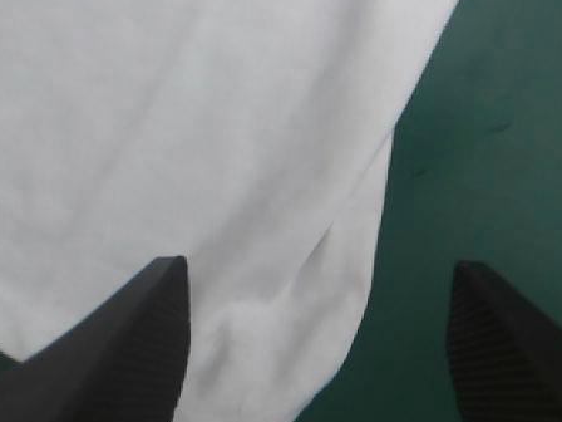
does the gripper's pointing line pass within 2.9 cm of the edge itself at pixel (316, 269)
no
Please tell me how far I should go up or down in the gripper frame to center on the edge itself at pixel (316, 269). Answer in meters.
You'd move 0.053 m down.
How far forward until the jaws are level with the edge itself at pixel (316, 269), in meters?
Still 0.096 m.
